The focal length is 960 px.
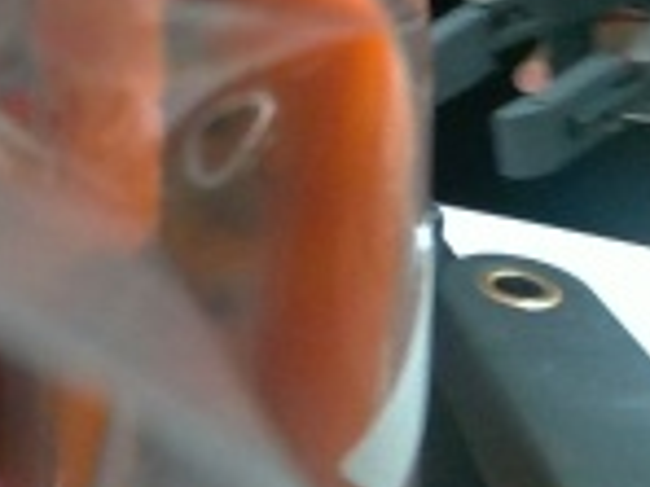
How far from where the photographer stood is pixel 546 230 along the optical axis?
0.61m

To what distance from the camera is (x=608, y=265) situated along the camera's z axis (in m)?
0.58

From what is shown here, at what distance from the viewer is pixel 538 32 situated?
1.168 ft

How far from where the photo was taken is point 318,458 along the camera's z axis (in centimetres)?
7.4

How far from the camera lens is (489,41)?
35.0 centimetres

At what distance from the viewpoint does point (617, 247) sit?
601 millimetres

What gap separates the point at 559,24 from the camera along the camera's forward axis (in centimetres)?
35.5
